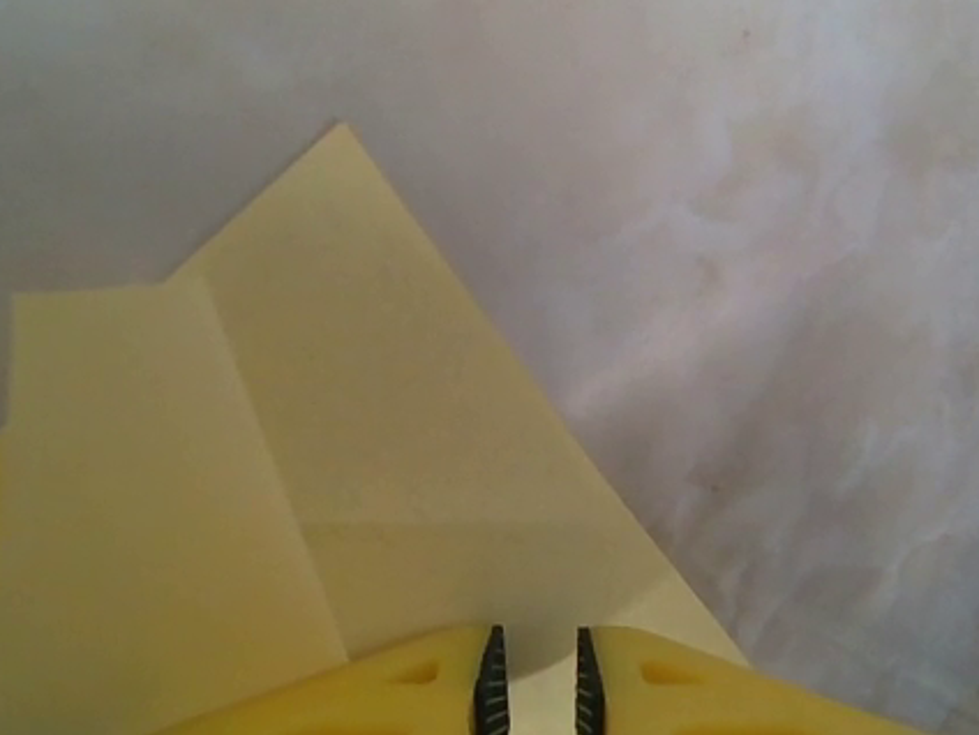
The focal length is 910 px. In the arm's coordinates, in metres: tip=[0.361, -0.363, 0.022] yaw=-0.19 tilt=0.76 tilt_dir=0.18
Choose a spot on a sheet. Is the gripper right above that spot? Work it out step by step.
Sheet: at (273, 468)
Going straight down, the gripper lands at: (515, 652)
Offset right in the image ≈ -0.025 m
Offset up in the image ≈ 0.027 m
Image right, in the arm's axes = (cos(yaw), sin(yaw)) = (cos(-0.19), sin(-0.19)) = (0.982, -0.189)
Image up, in the arm's axes = (-sin(yaw), cos(yaw)) = (0.189, 0.982)
Move = offset right × image right + offset up × image up = -0.025 × (0.982, -0.189) + 0.027 × (0.189, 0.982) = (-0.019, 0.031) m
New position = tip + move = (0.361, -0.363) + (-0.019, 0.031) = (0.342, -0.332) m
Length of the move = √((-0.019)² + 0.031²) = 0.036 m
Lined up (within 0.02 m)? 0.036 ≥ 0.02, so no
